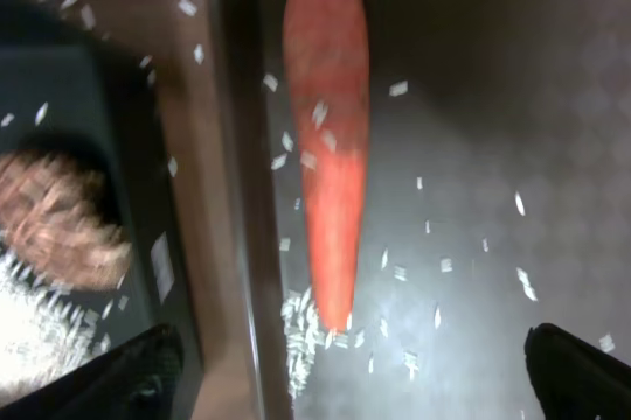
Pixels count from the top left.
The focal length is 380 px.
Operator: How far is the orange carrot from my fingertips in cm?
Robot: 8.8 cm.
